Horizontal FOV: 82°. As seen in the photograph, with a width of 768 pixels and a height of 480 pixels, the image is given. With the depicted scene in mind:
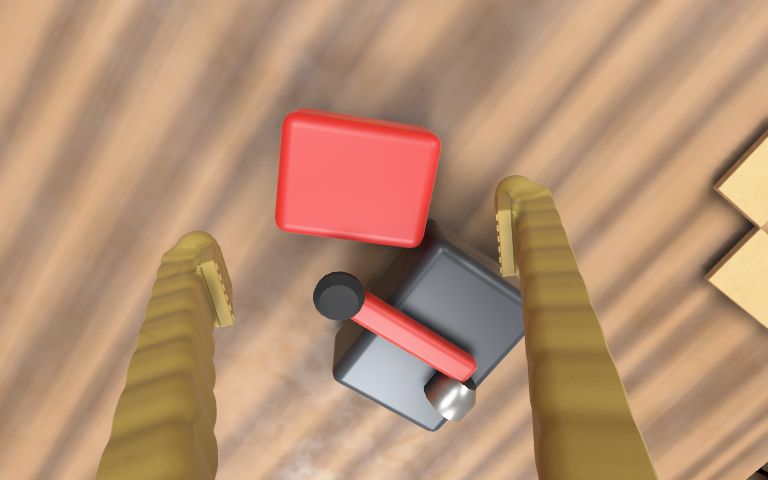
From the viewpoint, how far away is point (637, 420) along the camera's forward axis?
1.266ft

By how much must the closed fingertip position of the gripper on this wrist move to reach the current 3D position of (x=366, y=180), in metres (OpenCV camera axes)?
(0.002, -0.033, 0.014)

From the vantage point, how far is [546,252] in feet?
0.485

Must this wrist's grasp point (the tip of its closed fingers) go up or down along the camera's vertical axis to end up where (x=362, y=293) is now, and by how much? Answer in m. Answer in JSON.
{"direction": "down", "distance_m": 0.031}

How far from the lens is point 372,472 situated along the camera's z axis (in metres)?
0.387

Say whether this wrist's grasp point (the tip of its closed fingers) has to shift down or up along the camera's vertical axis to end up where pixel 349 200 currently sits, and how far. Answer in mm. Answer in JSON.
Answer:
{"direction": "up", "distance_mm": 22}

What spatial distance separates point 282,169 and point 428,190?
83 mm

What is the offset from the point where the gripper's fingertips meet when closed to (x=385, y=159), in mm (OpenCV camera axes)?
(13, -44, 11)

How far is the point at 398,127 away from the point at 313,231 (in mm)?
77

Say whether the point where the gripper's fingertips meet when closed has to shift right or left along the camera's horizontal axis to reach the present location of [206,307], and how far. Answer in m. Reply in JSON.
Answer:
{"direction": "left", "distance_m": 0.062}

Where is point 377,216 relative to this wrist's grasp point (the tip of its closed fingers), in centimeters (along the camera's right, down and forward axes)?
(0.8, -1.3, 2.2)

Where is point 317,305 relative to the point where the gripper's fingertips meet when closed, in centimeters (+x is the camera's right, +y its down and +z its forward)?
(-2.5, 3.8, 1.4)

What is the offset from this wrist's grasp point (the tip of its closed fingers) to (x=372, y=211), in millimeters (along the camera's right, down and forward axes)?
(6, -16, 20)

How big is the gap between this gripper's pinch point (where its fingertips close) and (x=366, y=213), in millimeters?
25

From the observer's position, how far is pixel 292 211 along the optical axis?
0.251 m

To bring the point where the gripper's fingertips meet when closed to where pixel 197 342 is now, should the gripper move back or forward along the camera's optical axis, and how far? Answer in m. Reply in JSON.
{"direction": "back", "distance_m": 0.091}

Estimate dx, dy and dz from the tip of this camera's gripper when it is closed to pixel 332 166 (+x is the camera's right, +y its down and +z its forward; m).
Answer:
(-0.016, -0.040, 0.010)

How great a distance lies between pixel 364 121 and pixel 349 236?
0.066m

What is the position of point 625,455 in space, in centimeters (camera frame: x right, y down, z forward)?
(3.9, 3.5, 7.2)

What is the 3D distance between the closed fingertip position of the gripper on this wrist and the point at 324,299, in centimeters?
4.1
